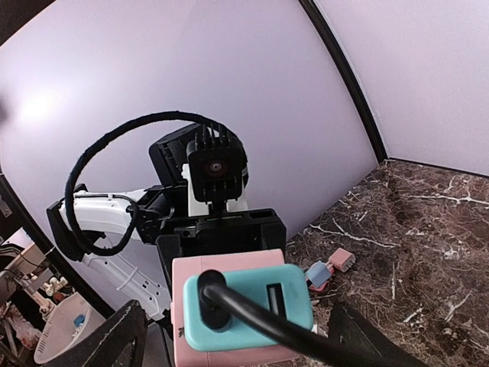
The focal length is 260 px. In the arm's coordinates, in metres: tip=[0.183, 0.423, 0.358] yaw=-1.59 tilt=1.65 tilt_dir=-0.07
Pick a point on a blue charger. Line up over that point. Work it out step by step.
Blue charger: at (277, 288)
Where the gripper would land: (269, 349)
Gap right in the image ≈ 0.022 m
Gap up in the image ≈ -0.007 m, ignoring height (the point only appears above the landing spot because of the viewpoint)
Image right, in the arm's axes = (cos(yaw), sin(yaw)) = (cos(-1.59), sin(-1.59)) = (-0.019, -1.000)
Image up, in the arm's axes = (-sin(yaw), cos(yaw)) = (1.000, -0.019)
Move = gap right * image right + gap up * image up = 0.022 * (-0.019, -1.000) + (-0.007) * (1.000, -0.019) = (-0.007, -0.022) m
Goal = tip + move = (0.183, 0.423) + (-0.007, -0.022) = (0.176, 0.401) m
Distance to move = sqrt((-0.007)^2 + (-0.022)^2) = 0.023 m
Lined up already (within 0.02 m)? 0.023 >= 0.02, so no
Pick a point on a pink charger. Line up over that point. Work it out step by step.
Pink charger: at (186, 267)
Where the gripper would land: (269, 349)
Gap right in the image ≈ -0.026 m
Gap up in the image ≈ 0.037 m
Image right, in the arm's axes = (cos(yaw), sin(yaw)) = (cos(-1.59), sin(-1.59)) = (-0.019, -1.000)
Image up, in the arm's axes = (-sin(yaw), cos(yaw)) = (1.000, -0.019)
Move = gap right * image right + gap up * image up = -0.026 * (-0.019, -1.000) + 0.037 * (1.000, -0.019) = (0.037, 0.025) m
Goal = tip + move = (0.183, 0.423) + (0.037, 0.025) = (0.220, 0.448) m
Distance to move = sqrt(0.037^2 + 0.025^2) = 0.045 m
Lined up already (within 0.02 m)? 0.045 >= 0.02, so no
